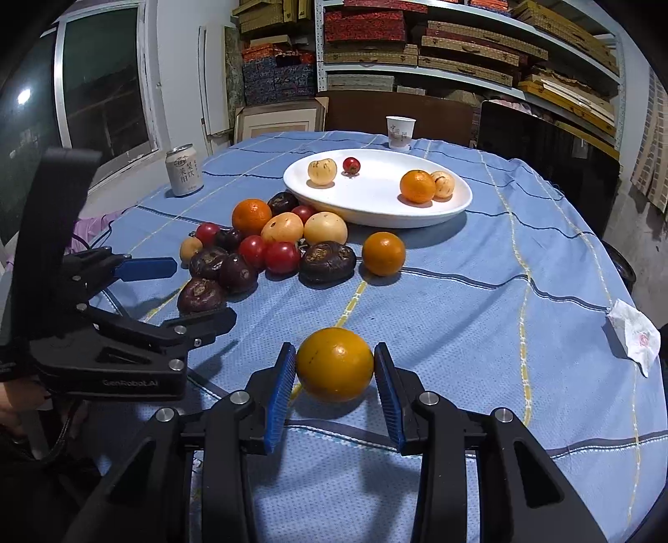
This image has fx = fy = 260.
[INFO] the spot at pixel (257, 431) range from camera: 65 mm
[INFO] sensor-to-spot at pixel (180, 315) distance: 179 mm
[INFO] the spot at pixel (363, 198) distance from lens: 325 mm
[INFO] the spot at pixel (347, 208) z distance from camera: 237 mm
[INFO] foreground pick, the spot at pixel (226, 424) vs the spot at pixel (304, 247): the spot at pixel (226, 424)
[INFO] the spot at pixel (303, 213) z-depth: 261 mm
